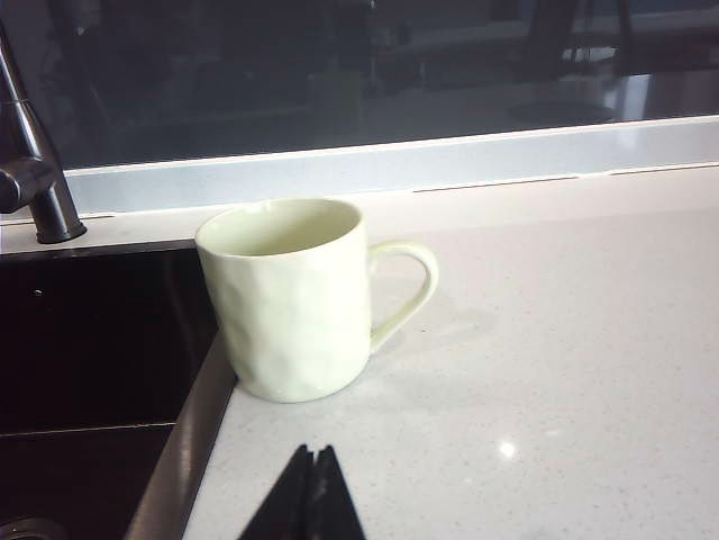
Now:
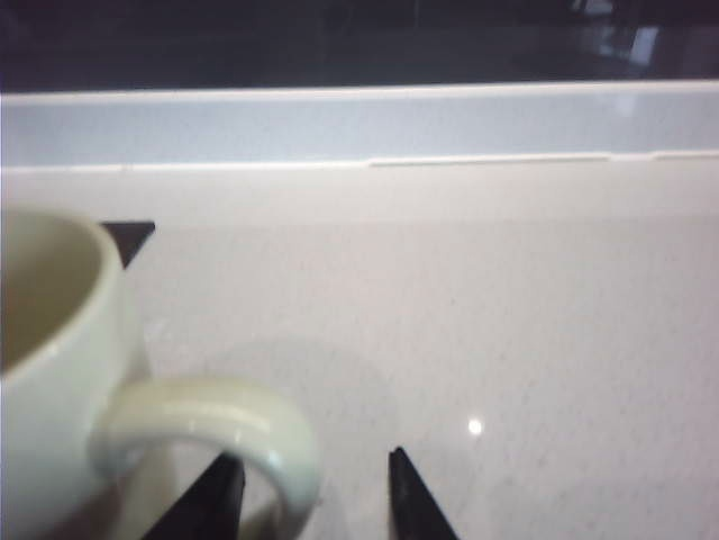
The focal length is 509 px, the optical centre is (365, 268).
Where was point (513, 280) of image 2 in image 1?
[513, 249]
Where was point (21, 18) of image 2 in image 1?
[181, 110]
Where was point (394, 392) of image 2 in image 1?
[450, 300]
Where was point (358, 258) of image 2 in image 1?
[416, 244]
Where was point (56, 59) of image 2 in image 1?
[203, 135]
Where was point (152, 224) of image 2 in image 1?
hidden
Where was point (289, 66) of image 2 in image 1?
[355, 131]
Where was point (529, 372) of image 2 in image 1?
[523, 288]
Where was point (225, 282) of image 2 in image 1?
hidden
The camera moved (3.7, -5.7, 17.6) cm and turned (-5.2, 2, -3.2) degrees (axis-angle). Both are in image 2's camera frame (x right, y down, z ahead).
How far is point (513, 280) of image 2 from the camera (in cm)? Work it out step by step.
In image 1: (513, 249)
Lens distortion: small
Without the rotation = (513, 249) rotated by (5.2, -2, 3.2) degrees = (497, 211)
Disparity in y = 211 - 280 = -69 px
Pixels from centre = 211 - 268 = -57 px
Depth = (focal length * move down - pixels from centre * move ahead) / disparity = (509 * (-5.7) - (-57) * 17.6) / (-69) = (-2901.3 - (-1003.2)) / (-69) = -1898.1 / (-69) = 27.5 cm
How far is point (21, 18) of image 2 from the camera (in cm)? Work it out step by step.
In image 1: (181, 110)
Lens distortion: small
Without the rotation = (181, 110) rotated by (5.2, -2, 3.2) degrees = (165, 44)
Disparity in x = 165 - 21 = 144 px
Pixels from centre = 165 - 365 = -200 px
Depth = (focal length * move right - pixels from centre * move ahead) / disparity = (509 * 3.7 - (-200) * 17.6) / 144 = (1883.3 - (-3520)) / 144 = 5403.3 / 144 = 37.5 cm
